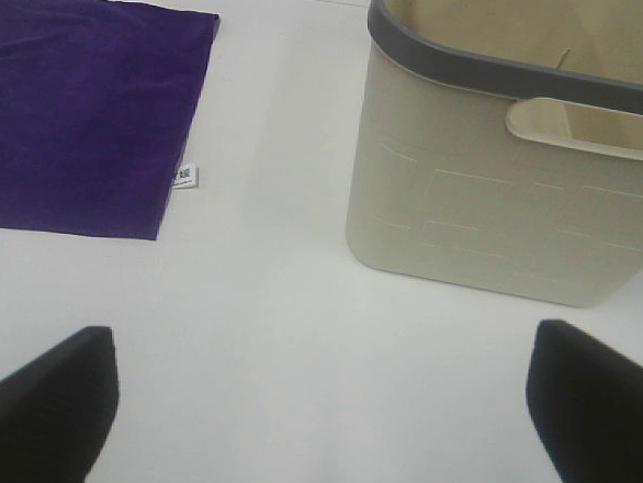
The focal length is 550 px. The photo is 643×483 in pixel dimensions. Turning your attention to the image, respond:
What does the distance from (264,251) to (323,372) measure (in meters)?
0.104

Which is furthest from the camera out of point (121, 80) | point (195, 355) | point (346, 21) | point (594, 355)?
point (346, 21)

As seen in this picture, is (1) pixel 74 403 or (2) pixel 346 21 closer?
(1) pixel 74 403

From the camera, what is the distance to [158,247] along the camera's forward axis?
41.0 cm

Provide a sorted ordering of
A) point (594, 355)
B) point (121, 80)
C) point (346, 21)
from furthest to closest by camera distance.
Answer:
point (346, 21), point (121, 80), point (594, 355)

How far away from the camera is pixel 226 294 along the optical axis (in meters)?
0.391

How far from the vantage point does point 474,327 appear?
15.41 inches

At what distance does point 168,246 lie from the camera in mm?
412

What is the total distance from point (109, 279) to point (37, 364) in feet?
1.010

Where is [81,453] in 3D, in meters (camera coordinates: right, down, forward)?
(-0.045, 0.040, 0.106)

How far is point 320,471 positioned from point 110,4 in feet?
1.684

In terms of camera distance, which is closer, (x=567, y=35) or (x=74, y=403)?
(x=74, y=403)

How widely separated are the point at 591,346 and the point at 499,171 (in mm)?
213

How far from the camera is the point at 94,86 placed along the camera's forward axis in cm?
50.5

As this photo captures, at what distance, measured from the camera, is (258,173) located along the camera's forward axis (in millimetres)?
465

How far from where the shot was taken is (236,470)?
0.321 meters

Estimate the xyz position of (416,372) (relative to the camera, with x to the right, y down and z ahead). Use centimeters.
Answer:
(6.3, 8.6, 36.7)

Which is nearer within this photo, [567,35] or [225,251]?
[225,251]

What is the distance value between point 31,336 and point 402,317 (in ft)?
0.807

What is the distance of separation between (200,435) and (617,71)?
0.458 metres

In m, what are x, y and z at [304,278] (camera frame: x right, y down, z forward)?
(-0.013, 0.027, 0.405)

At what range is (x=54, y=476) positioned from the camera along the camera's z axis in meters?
0.097

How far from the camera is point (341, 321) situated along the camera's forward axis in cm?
38.5
